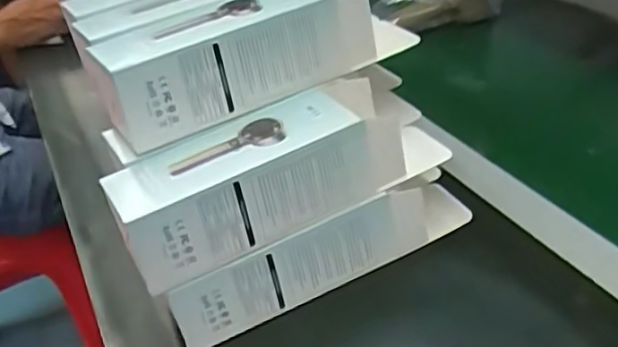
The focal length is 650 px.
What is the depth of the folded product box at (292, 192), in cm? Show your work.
Edge pixels: (124, 242), (413, 108)
Actual size ≈ 21.3 cm
Size in pixels = √((413 − 124)² + (242 − 108)²) = 319 px
Distance = focal length × actual size ÷ size in pixels = 650 × 21.3 ÷ 319 = 43.4 cm
